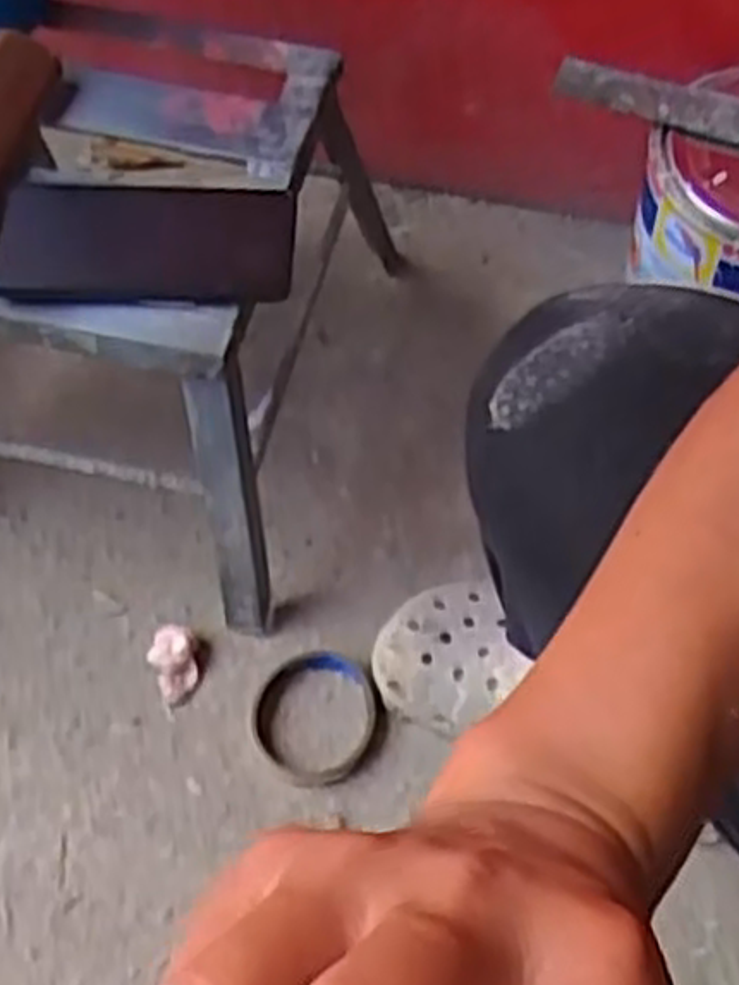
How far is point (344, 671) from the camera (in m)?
0.796
